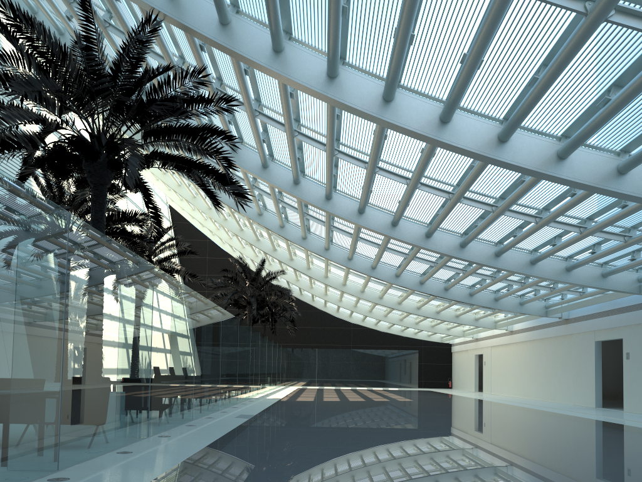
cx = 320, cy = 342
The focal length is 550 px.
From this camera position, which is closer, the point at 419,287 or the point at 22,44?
the point at 22,44

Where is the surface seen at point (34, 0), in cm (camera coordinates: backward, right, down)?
(-1358, -711, -848)

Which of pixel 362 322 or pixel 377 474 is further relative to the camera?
pixel 362 322

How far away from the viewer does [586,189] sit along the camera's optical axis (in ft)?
28.5

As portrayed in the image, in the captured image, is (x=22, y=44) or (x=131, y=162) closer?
(x=131, y=162)

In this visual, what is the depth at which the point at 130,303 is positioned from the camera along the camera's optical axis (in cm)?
745

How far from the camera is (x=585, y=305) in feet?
57.5

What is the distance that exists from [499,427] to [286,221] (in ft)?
41.0

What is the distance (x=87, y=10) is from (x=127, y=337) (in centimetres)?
492

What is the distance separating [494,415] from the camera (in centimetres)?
1494

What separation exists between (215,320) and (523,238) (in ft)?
24.7

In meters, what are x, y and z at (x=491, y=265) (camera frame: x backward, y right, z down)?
(-14.57, 4.54, -2.07)

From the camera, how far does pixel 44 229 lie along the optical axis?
16.9 ft

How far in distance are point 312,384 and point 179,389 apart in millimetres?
27924

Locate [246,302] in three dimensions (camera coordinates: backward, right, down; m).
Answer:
(-27.88, -3.82, -2.04)

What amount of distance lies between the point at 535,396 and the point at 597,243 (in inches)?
472

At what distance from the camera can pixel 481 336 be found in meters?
31.8

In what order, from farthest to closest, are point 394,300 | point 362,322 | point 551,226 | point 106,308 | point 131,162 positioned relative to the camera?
point 362,322
point 394,300
point 551,226
point 131,162
point 106,308

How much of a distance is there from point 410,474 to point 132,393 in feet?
13.2

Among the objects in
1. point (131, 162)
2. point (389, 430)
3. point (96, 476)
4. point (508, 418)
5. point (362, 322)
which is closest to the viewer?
point (96, 476)

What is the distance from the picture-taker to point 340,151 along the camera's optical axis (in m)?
11.7

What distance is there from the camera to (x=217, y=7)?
825cm

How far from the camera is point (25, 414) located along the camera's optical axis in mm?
4881
